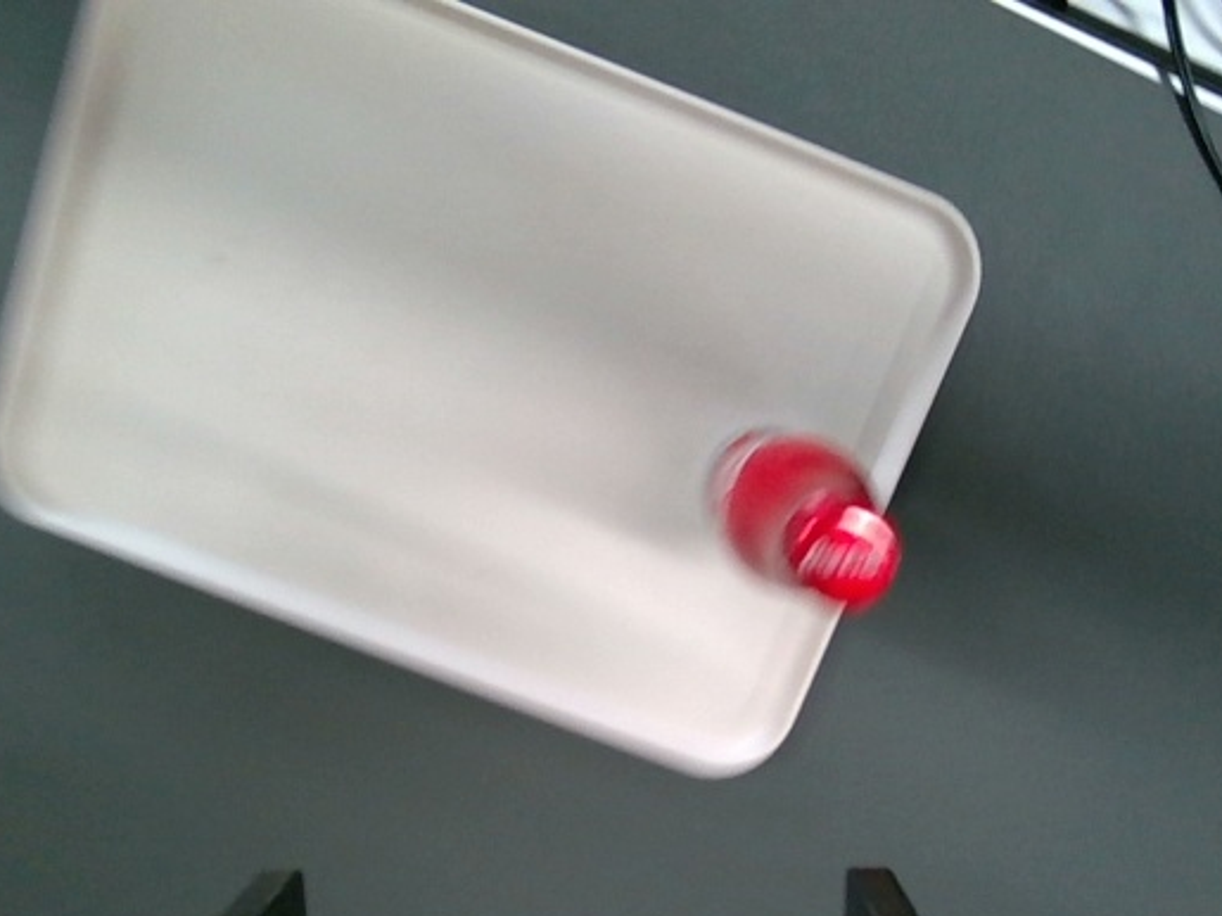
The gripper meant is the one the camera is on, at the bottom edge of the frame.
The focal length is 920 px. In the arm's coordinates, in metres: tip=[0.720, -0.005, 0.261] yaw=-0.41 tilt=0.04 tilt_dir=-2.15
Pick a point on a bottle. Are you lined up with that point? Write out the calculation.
Bottle: at (800, 511)
Going straight down, the gripper lands at: (607, 594)
Error right in the picture ≈ 0.065 m
Error up in the picture ≈ 0.046 m
Picture right, in the arm's axes = (cos(yaw), sin(yaw)) = (cos(-0.41), sin(-0.41)) = (0.917, -0.399)
Picture up, in the arm's axes = (-sin(yaw), cos(yaw)) = (0.399, 0.917)
Move = error right * picture right + error up * picture up = 0.065 * (0.917, -0.399) + 0.046 * (0.399, 0.917) = (0.078, 0.016) m
Goal = tip + move = (0.720, -0.005) + (0.078, 0.016) = (0.798, 0.011) m
Distance to move = sqrt(0.078^2 + 0.016^2) = 0.080 m
Lined up (within 0.02 m)? 0.080 >= 0.02, so no
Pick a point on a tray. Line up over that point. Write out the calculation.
Tray: at (447, 357)
Going straight down, the gripper lands at: (607, 594)
Error right in the picture ≈ -0.066 m
Error up in the picture ≈ 0.103 m
Picture right, in the arm's axes = (cos(yaw), sin(yaw)) = (cos(-0.41), sin(-0.41)) = (0.917, -0.399)
Picture up, in the arm's axes = (-sin(yaw), cos(yaw)) = (0.399, 0.917)
Move = error right * picture right + error up * picture up = -0.066 * (0.917, -0.399) + 0.103 * (0.399, 0.917) = (-0.019, 0.121) m
Goal = tip + move = (0.720, -0.005) + (-0.019, 0.121) = (0.701, 0.116) m
Distance to move = sqrt((-0.019)^2 + 0.121^2) = 0.122 m
Already lined up (within 0.02 m)? 0.122 >= 0.02, so no
